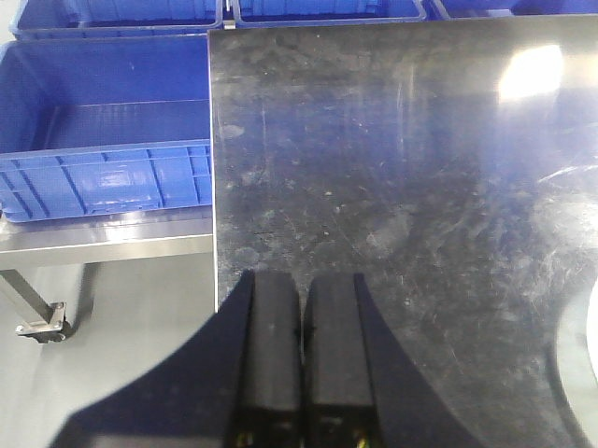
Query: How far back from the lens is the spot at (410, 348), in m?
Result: 0.293 m.
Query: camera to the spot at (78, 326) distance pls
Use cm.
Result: Roughly 117.0 cm.
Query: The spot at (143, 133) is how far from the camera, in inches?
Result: 36.4 in from the camera.
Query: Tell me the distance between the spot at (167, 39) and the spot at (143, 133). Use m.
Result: 0.189 m
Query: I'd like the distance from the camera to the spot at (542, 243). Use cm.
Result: About 34.9 cm from the camera.
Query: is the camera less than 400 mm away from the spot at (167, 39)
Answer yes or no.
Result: No.
